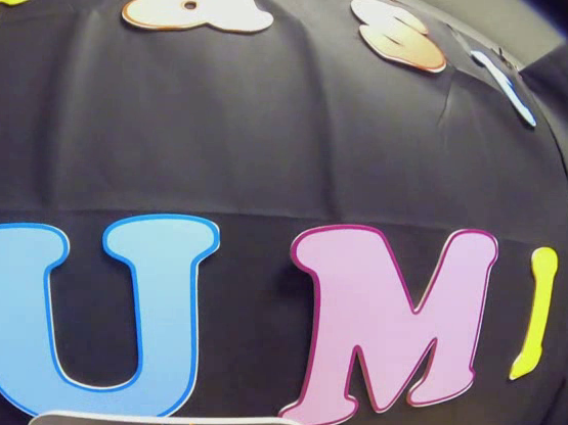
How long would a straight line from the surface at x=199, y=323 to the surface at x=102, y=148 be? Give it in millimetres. 270 mm
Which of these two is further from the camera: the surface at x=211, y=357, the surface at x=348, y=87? the surface at x=348, y=87
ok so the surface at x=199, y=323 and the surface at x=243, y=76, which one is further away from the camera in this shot the surface at x=243, y=76
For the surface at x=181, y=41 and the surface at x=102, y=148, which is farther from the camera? the surface at x=181, y=41
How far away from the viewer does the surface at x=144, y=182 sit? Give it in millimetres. 360 mm
